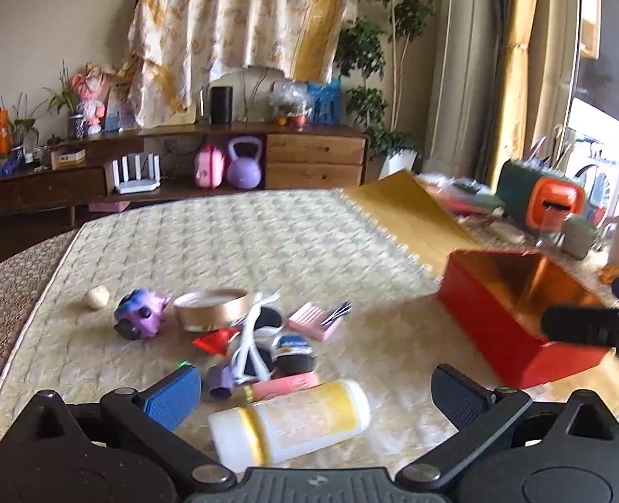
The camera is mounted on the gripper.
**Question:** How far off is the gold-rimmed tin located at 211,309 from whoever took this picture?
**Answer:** approximately 310 millimetres

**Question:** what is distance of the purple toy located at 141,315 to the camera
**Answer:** approximately 301 millimetres

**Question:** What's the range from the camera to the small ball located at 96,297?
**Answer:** approximately 352 millimetres

